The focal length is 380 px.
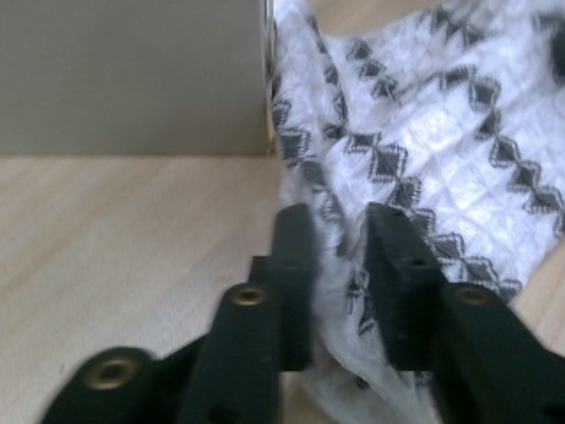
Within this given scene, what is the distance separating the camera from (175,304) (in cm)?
12.0

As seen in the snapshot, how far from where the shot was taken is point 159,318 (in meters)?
0.118

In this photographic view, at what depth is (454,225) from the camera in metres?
0.109

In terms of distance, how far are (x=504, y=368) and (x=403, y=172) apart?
0.227ft

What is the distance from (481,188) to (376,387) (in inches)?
2.80

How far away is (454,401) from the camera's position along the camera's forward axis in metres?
0.063

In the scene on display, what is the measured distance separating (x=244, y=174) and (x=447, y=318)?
92 millimetres

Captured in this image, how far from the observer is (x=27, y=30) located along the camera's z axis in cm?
9.7

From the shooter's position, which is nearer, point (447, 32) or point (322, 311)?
point (322, 311)

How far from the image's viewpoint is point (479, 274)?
10.2 cm

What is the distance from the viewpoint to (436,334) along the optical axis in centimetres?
7.2

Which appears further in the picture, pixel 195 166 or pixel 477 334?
pixel 195 166

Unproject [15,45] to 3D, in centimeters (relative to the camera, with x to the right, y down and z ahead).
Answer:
(-6.9, -4.3, 10.1)

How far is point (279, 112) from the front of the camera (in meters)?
0.105

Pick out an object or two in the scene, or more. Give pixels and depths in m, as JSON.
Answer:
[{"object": "cloth", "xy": [475, 149], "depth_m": 0.123}]

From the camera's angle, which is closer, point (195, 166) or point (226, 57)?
point (226, 57)

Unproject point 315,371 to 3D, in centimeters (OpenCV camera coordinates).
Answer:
(0.8, 3.7, 8.9)

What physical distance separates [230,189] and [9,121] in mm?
73
